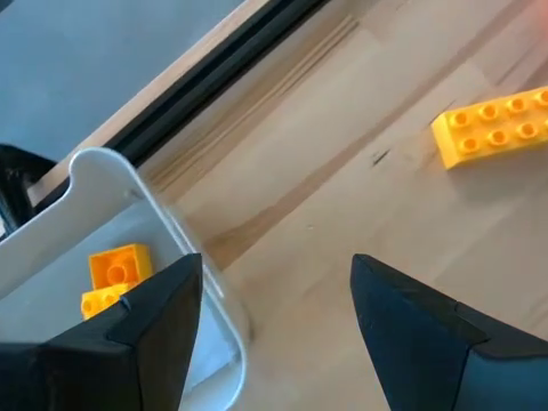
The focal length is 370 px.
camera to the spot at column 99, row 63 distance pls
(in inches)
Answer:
approx. 50.9 inches
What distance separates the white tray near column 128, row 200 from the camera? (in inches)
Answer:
approx. 9.7 inches
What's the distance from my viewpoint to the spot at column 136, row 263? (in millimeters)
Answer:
approx. 225 millimeters
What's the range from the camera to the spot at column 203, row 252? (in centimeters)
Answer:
approx. 24.5 centimeters
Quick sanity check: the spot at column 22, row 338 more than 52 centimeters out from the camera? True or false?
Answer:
false
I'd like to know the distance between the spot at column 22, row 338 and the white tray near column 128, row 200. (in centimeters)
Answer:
approx. 12.3 centimeters
